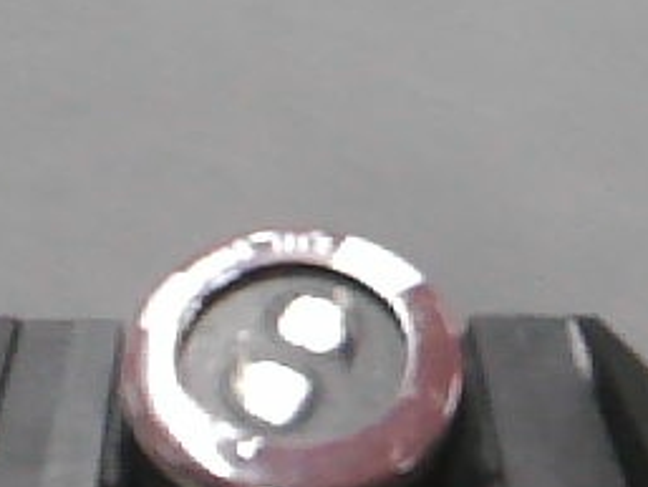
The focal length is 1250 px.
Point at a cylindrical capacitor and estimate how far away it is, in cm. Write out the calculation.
Position in the image: (288, 387)
Opposite edges: (150, 473), (427, 473)
Size in pixels = 427 - 150 = 277 px
Actual size ≈ 2.1 cm
Depth = focal length × actual size / size in pixels = 1250 × 2.1 / 277 = 9.5 cm
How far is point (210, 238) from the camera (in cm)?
52.7
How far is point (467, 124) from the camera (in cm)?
56.4
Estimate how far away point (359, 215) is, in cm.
53.2
